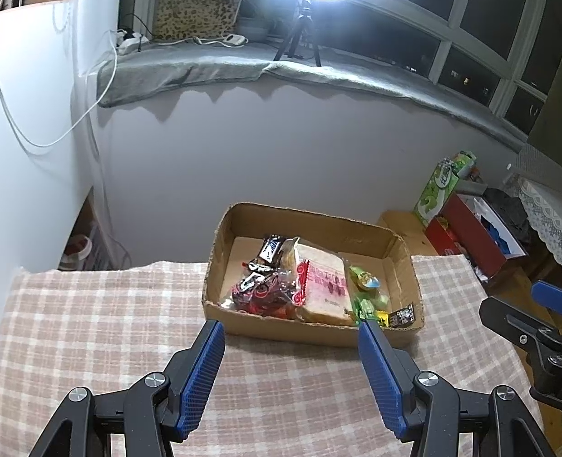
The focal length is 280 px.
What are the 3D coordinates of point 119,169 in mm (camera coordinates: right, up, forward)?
(-439, 168, 659)

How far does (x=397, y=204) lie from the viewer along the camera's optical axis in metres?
0.965

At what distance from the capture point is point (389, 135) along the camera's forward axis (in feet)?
2.482

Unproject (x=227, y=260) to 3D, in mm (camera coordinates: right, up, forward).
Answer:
(-74, -43, 380)

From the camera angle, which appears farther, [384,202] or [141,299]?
[384,202]

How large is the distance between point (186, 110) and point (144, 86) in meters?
0.125

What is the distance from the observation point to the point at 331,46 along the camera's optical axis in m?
1.196

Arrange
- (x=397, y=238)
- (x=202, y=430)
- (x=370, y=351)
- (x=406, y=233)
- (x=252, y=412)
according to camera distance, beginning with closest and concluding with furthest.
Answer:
(x=370, y=351) < (x=202, y=430) < (x=252, y=412) < (x=397, y=238) < (x=406, y=233)

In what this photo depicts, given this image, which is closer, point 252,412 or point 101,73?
point 252,412

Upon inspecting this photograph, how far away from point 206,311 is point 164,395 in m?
0.214

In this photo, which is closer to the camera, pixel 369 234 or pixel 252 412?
pixel 252 412

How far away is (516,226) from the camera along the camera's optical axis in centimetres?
81.8

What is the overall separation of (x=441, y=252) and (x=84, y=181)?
111.0cm

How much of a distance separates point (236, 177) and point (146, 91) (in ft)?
1.127

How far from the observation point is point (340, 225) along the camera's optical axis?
1.310 feet

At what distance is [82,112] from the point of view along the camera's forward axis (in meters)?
0.511

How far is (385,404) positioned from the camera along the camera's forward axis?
7.3 cm

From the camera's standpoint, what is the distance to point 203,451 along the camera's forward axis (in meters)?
0.202

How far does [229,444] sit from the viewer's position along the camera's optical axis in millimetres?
213

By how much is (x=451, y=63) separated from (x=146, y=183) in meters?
1.782

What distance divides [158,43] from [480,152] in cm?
125.4

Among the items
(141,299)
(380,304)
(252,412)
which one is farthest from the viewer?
(380,304)

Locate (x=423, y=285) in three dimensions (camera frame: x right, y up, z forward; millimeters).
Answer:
(234, -91, 411)
